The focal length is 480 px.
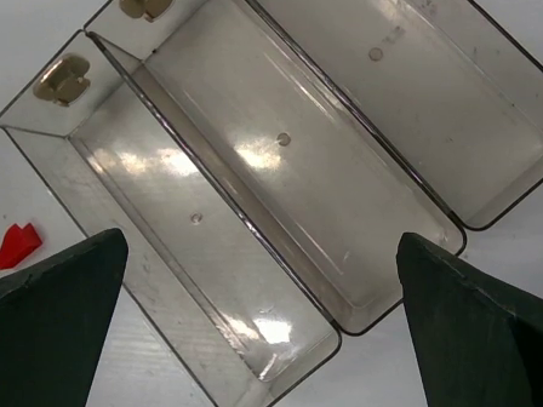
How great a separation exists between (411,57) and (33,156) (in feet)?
0.784

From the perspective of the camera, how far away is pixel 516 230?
0.277 meters

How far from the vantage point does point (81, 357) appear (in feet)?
0.396

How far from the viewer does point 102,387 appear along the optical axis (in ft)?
1.092

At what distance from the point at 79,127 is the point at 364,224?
0.210m

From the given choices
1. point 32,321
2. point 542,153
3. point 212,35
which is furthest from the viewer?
point 212,35

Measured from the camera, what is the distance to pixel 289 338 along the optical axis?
30.6cm

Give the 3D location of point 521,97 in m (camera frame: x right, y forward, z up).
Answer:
(0.142, 0.265, 0.060)

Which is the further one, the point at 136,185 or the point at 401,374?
the point at 136,185

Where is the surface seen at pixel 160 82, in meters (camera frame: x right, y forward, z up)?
(-0.076, 0.325, 0.083)

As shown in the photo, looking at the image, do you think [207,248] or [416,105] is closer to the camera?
[416,105]

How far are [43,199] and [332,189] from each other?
8.18 inches

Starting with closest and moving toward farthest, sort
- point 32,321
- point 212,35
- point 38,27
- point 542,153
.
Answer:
1. point 32,321
2. point 542,153
3. point 212,35
4. point 38,27

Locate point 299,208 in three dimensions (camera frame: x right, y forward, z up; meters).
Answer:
(0.018, 0.304, -0.003)

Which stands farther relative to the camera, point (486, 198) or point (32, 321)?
point (486, 198)

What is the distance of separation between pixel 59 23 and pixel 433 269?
0.333 metres

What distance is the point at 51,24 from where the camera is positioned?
1.128 feet

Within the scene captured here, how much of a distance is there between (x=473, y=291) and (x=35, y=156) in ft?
0.894

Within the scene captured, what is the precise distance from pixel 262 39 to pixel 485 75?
14.1 centimetres

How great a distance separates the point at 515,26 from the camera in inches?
10.93

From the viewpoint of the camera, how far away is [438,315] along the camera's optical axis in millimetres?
112

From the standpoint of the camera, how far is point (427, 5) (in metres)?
0.275

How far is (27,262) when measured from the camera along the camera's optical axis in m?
0.345
